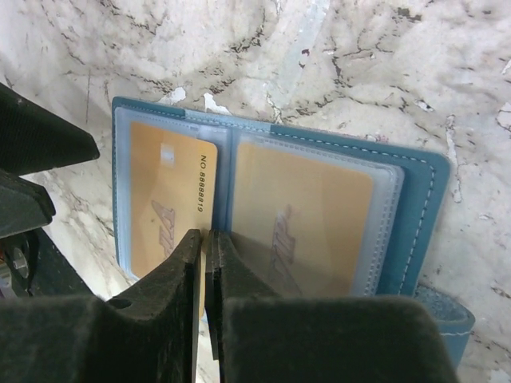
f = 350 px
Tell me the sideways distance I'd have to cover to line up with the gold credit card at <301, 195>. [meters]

Right by 0.034 meters.

